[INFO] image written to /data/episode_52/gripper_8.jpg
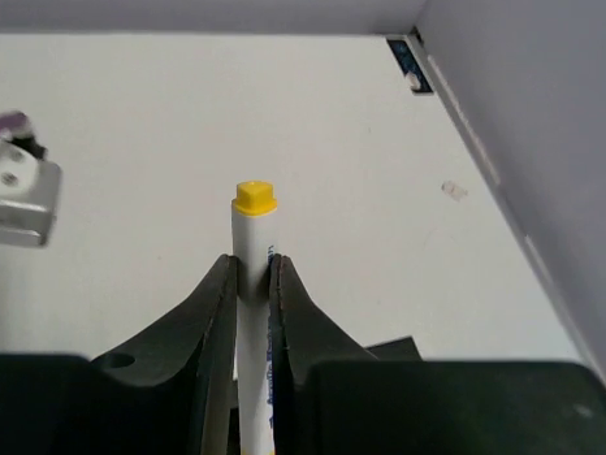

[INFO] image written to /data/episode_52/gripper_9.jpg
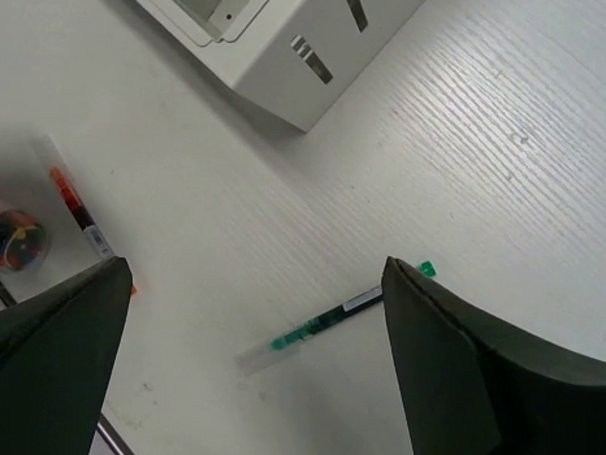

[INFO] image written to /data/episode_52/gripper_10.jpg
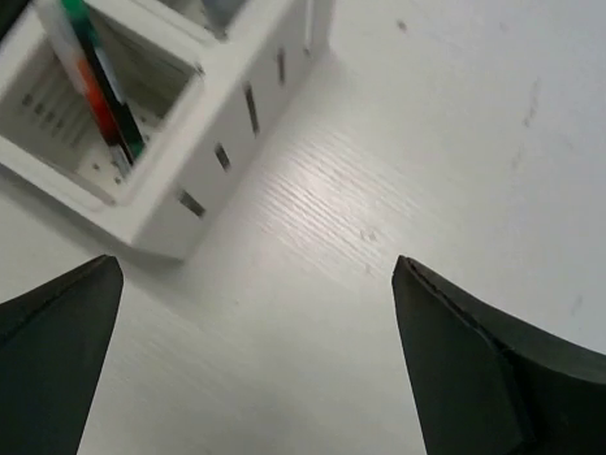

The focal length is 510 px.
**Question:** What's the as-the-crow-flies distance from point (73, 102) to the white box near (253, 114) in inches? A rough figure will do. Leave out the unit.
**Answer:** 4

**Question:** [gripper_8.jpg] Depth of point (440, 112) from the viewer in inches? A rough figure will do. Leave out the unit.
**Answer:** 27

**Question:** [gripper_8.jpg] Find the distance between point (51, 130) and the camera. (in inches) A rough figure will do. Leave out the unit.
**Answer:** 20

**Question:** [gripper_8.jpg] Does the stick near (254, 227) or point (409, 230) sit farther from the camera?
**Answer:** point (409, 230)

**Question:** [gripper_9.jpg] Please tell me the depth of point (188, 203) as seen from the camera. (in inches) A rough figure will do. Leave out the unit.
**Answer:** 14

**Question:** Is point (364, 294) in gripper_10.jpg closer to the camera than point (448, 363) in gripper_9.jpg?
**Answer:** no

